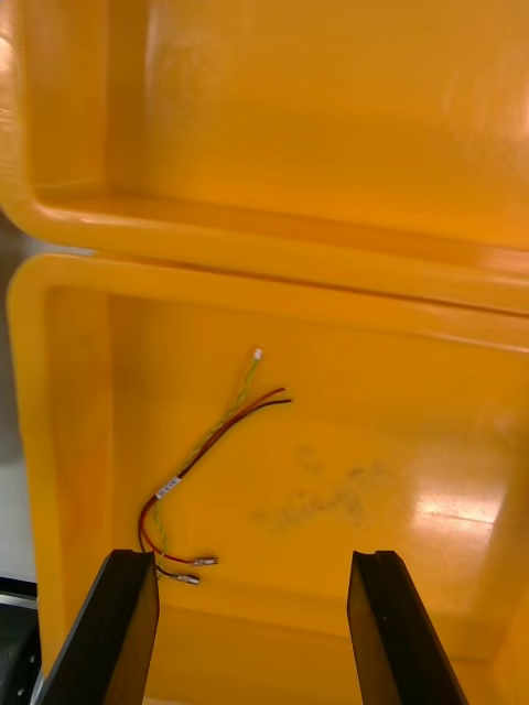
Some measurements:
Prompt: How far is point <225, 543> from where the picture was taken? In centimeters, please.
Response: It's 31.1 centimeters away.

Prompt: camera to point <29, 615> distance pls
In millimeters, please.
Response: I'd say 590 millimeters.

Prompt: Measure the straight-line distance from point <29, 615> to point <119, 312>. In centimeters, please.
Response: 56.0 centimeters

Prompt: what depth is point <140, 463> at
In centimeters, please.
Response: It's roughly 29.3 centimeters from the lens.

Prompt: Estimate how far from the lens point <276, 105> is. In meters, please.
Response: 0.208 meters, roughly.

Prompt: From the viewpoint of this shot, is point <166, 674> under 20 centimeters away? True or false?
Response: False.

